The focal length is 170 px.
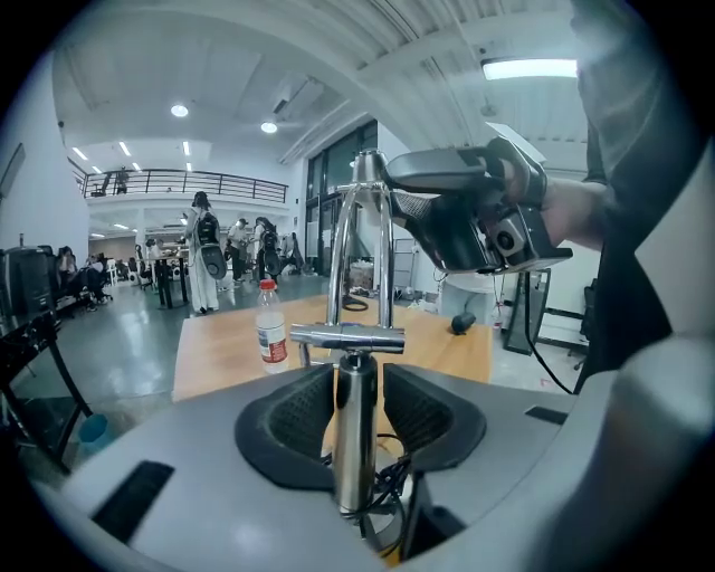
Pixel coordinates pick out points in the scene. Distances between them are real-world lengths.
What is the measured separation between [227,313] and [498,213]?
3.266 feet

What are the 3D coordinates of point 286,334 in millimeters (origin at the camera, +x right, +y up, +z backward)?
(-257, -184, -569)

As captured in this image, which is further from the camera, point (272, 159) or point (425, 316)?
point (272, 159)

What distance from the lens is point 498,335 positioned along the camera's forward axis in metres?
1.978

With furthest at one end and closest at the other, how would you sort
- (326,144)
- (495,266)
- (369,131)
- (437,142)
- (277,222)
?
(277,222) → (326,144) → (369,131) → (437,142) → (495,266)

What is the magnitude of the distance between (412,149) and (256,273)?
395.6cm

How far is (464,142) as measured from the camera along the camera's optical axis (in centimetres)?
190.2

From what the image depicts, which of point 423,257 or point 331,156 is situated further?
point 331,156

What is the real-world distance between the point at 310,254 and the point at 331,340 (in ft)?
20.109

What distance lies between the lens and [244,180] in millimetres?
4654

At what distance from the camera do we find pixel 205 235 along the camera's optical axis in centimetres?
154.2

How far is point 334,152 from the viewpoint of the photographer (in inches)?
183.25

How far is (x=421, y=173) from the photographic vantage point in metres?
0.102

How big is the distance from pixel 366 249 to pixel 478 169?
4.012 meters

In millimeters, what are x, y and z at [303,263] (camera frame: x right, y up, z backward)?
(-1894, 723, -5696)

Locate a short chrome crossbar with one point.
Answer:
(346,334)

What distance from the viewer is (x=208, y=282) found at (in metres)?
1.754

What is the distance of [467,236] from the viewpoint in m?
0.136
